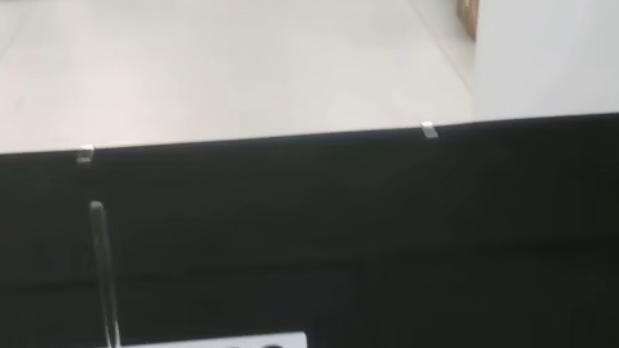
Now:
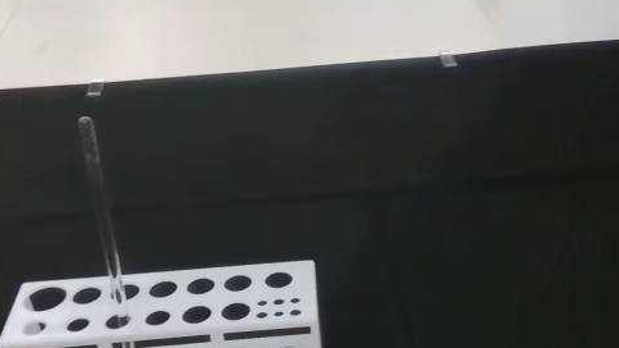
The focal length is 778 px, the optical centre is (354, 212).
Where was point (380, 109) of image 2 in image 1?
[364, 178]
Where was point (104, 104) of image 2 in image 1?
[94, 171]
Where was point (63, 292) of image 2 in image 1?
out of view
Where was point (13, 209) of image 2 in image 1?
[4, 275]
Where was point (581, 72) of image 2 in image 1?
[555, 145]
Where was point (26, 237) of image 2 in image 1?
[17, 303]
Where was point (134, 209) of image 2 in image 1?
[125, 276]
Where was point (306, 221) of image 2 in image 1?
[294, 290]
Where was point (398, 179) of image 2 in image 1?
[383, 248]
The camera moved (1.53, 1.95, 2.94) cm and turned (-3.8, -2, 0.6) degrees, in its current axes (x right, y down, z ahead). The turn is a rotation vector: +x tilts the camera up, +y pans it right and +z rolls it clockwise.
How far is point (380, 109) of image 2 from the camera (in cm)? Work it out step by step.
Match in image 1: (364, 178)
Lens distortion: small
Without the rotation = (364, 178) rotated by (3.8, 2, -0.6) degrees = (391, 126)
Parallax in y = 126 - 109 = 17 px
Pixels from centre = 126 - 212 = -86 px
Depth = (focal length · move down - pixels from centre · move ahead) / parallax = (778 · 1.95 - (-86) · 2.94) / 17 = (1517.1 - (-252.84)) / 17 = 1769.94 / 17 = 104.1 cm
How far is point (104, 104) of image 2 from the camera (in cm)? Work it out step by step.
Match in image 1: (94, 171)
Lens distortion: small
Without the rotation = (94, 171) rotated by (3.8, 2, -0.6) degrees = (122, 122)
Parallax in x = 122 - 104 = 18 px
Pixels from centre = 122 - 354 = -232 px
Depth = (focal length · move right - pixels from centre · move ahead) / parallax = (778 · 1.53 - (-232) · 2.94) / 18 = (1190.34 - (-682.08)) / 18 = 1872.42 / 18 = 104.0 cm
